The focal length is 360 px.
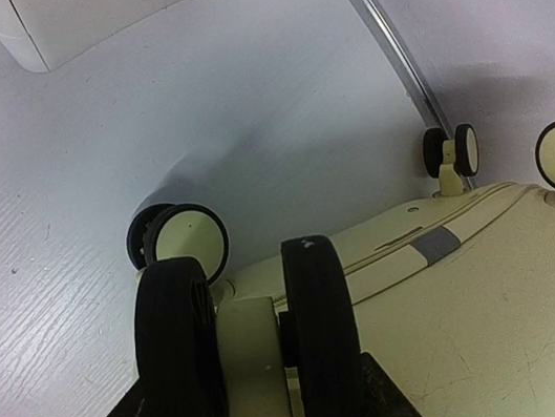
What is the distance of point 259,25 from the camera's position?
267mm

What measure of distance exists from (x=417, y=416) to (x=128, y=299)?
23.0 centimetres

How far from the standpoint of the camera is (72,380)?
9.00 inches

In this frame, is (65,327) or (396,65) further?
(396,65)

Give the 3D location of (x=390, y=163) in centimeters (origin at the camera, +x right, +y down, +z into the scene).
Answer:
(11.3, -4.4, 34.5)

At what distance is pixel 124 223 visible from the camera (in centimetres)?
23.9

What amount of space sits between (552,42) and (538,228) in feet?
0.526

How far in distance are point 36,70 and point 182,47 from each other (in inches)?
4.28

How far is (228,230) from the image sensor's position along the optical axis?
0.903 ft

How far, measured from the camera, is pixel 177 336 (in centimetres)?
6.8

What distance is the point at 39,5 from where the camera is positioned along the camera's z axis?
0.380 ft

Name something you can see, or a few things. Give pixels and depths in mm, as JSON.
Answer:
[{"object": "double wheel", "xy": [320, 333], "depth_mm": 70}]

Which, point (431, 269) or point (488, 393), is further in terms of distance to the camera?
point (431, 269)

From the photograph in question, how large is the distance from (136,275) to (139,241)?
0.031 m

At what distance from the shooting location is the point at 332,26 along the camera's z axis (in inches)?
11.72

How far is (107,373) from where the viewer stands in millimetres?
242

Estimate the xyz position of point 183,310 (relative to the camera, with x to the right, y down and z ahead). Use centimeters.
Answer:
(-2.0, 2.1, 7.1)
